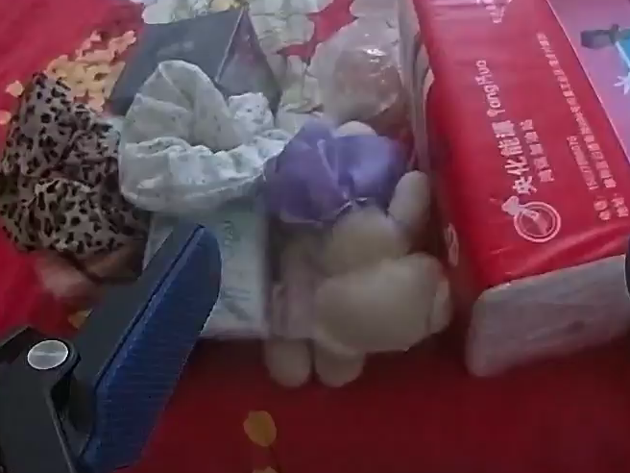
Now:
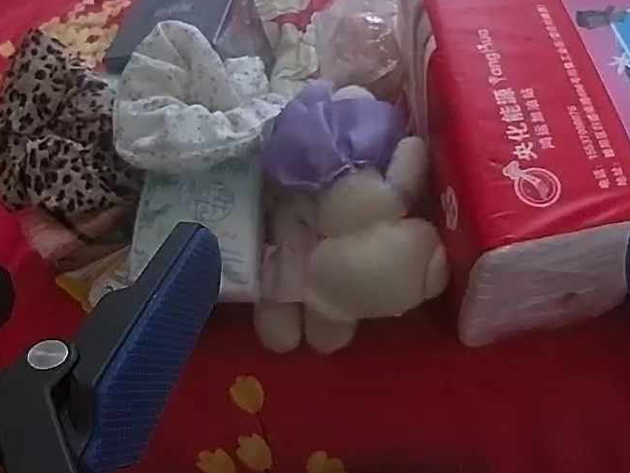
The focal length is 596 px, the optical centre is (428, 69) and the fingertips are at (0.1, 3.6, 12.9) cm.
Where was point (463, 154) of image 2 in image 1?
[463, 190]
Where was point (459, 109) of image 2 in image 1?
[458, 144]
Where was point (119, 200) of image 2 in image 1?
[127, 240]
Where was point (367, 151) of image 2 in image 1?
[368, 188]
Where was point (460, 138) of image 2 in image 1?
[459, 174]
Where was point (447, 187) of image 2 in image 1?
[448, 224]
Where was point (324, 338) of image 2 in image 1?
[333, 373]
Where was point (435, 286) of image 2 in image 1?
[440, 321]
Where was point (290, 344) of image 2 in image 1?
[300, 379]
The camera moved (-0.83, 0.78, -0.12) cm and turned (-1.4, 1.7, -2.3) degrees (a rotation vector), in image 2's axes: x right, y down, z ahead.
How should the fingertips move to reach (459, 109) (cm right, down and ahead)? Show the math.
Same point in image 1: (458, 144)
Lens distortion: small
Without the rotation = (458, 144) rotated by (1.4, -1.7, 2.3) degrees = (438, 130)
Shift in x = 438 - 459 = -21 px
Pixels from centre = 438 - 428 = 10 px
Depth = (focal length * move right - pixels from centre * move ahead) / shift = (596 * (-0.83) - 10 * (-0.12)) / (-21) = (-494.68 - (-1.2)) / (-21) = -493.48 / (-21) = 23.5 cm
Right of the camera = (x - centre x) * depth / focal length = (459 - 428) * 23.5 / 596 = 1.2 cm
Down from the camera = (y - centre y) * depth / focal length = (109 - 69) * 23.5 / 596 = 1.6 cm
Offset = (right, down, depth) - fingertips = (1.2, 1.6, 23.5) - (0.1, 3.6, 12.9) = (1.1, -2.0, 10.6) cm
Would closing now pinch that exact spot? no
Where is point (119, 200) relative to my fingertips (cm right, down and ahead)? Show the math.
Same point in image 1: (127, 240)
Lens distortion: too large to triangulate
Depth ~ 24.7 cm
Right of the camera ~ -14.5 cm
Down from the camera ~ 6.1 cm
Offset = (right, down, depth) - fingertips = (-14.5, 6.1, 24.7) - (0.1, 3.6, 12.9) = (-14.6, 2.5, 11.8) cm
Would closing now pinch that exact spot? no
